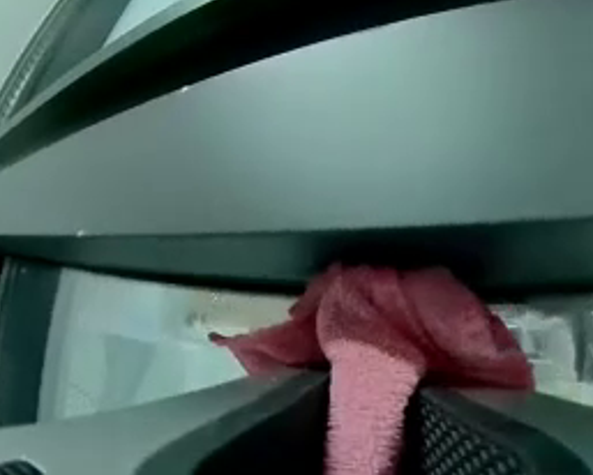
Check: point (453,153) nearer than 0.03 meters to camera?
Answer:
nope
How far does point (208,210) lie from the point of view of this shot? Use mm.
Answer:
~92 millimeters
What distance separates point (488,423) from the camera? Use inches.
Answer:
~2.6 inches
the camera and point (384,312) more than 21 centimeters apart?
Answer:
nope
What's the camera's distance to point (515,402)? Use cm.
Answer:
~7.2 centimeters
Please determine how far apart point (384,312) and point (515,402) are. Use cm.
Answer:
~4.3 centimeters
